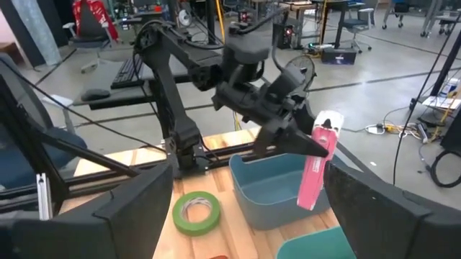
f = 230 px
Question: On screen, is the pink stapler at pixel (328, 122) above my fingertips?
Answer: yes

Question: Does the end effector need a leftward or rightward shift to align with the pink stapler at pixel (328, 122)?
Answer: right

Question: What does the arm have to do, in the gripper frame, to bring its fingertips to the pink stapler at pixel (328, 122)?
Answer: right: 13.3 centimetres, then down: 5.1 centimetres, then forward: 22.2 centimetres

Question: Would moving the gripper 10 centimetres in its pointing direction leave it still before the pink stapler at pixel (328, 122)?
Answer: yes

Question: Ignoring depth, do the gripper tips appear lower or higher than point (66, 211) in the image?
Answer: higher

